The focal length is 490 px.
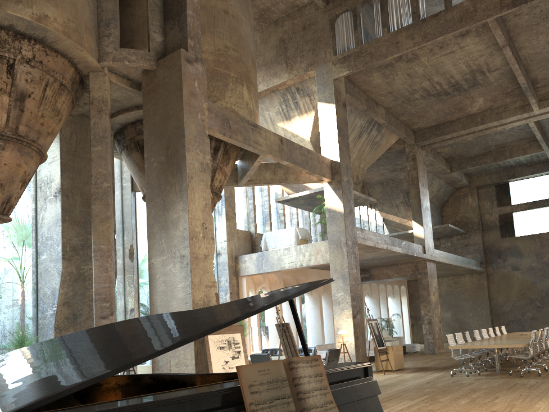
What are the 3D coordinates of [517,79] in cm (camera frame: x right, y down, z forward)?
(774, -397, 1636)

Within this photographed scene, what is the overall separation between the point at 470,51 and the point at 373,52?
3.16 metres

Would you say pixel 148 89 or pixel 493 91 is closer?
pixel 148 89

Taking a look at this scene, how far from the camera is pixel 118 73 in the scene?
387 inches

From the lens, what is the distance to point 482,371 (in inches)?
482

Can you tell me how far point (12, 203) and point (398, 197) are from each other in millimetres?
21383

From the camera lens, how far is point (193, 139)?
8985 mm

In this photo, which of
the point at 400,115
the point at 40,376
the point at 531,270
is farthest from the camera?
the point at 531,270

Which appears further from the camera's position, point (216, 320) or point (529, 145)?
point (529, 145)

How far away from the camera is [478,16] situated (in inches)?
520

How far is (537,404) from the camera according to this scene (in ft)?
24.2

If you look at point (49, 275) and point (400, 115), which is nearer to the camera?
point (49, 275)

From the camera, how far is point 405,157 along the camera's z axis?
22975mm

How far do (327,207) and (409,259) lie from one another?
253 inches

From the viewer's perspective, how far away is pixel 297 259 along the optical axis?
51.5ft

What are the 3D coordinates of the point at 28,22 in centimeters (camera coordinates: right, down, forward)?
(-378, -278, 805)

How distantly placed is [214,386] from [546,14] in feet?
51.9

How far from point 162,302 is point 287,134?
1050 centimetres

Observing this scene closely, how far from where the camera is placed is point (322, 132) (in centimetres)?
1546

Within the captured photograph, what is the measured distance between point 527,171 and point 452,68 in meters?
13.4

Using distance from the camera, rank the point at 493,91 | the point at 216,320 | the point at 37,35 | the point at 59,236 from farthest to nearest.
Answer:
1. the point at 493,91
2. the point at 59,236
3. the point at 37,35
4. the point at 216,320

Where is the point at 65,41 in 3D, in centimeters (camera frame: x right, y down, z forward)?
(-343, -267, 857)

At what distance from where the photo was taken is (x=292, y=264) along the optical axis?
15776mm
